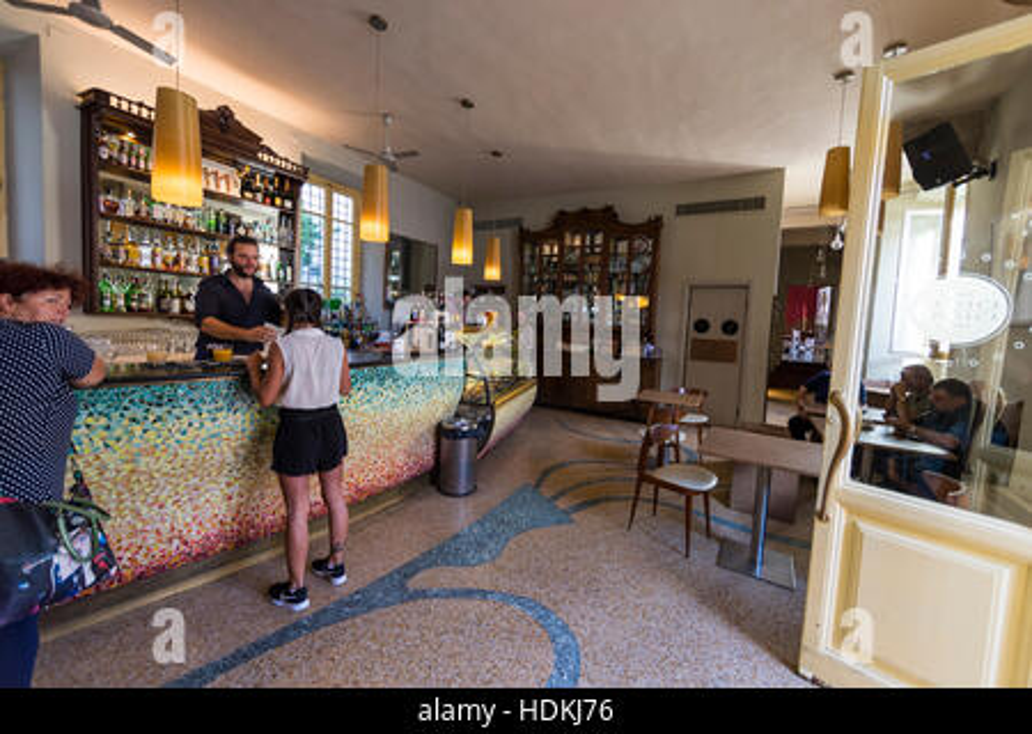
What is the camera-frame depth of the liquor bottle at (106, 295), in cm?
376.8
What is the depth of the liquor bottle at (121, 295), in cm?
386.8
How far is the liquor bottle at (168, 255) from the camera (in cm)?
408.2
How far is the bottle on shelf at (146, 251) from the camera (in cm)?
392.4
